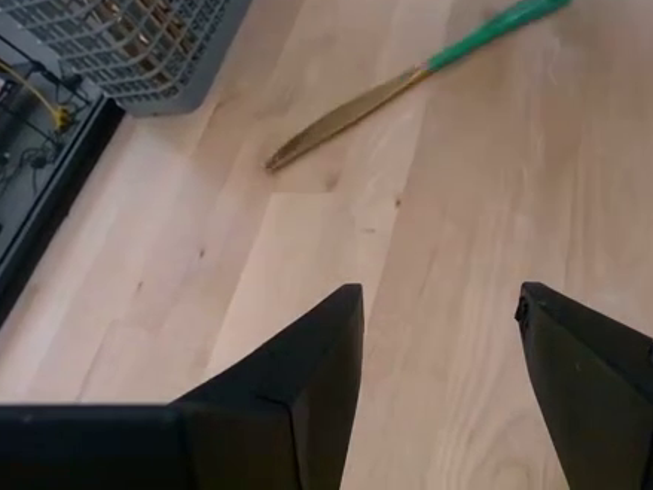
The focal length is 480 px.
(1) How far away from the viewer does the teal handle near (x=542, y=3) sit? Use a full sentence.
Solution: The distance from the camera to the teal handle near (x=542, y=3) is 30.6 cm.
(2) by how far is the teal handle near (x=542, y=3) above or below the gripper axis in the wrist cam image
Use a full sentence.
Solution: Measured in the wrist cam image, the teal handle near (x=542, y=3)'s vertical distance from the end effector's aim line is 8.5 cm up.
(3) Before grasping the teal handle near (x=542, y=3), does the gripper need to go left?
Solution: Nope.
